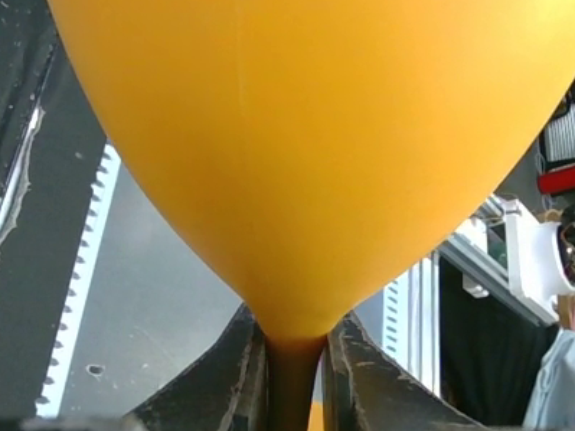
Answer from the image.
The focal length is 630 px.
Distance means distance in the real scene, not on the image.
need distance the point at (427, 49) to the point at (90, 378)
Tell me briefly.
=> The distance is about 360 mm.
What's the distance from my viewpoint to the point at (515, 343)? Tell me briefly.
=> Depth: 1001 mm.
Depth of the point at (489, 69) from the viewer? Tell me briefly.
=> The point at (489, 69) sits about 72 mm away.
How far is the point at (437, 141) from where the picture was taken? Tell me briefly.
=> It's roughly 75 mm from the lens.
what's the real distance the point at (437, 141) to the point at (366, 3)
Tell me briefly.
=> Roughly 20 mm in a straight line.
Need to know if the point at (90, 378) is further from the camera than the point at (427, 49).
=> yes
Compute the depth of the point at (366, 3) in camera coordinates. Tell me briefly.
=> Close to 64 mm.
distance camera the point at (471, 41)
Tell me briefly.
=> Approximately 68 mm.
